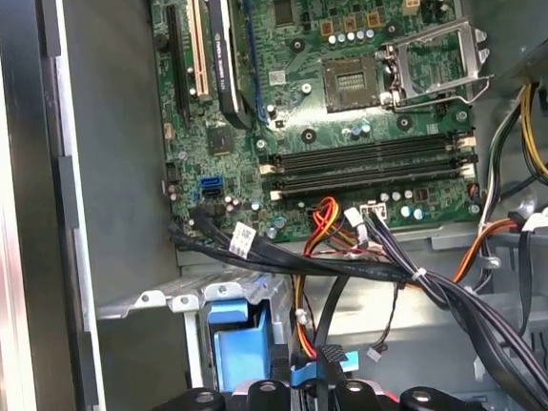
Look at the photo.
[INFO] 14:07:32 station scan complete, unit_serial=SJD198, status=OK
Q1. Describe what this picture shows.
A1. An opened computer case is seen from above, with a green motherboard, bundles of cables, a blue plastic part in a metal bracket, and dark gripper parts at the bottom edge.

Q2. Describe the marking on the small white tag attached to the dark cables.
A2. The white tag has small dark printed markings on it.

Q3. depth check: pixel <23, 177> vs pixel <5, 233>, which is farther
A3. Pixel <5, 233>

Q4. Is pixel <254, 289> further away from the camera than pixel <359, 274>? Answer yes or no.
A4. No

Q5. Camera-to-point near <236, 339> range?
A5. 0.163 m

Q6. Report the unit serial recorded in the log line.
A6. SJD198

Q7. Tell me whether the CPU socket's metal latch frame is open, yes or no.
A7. Yes, it's open.

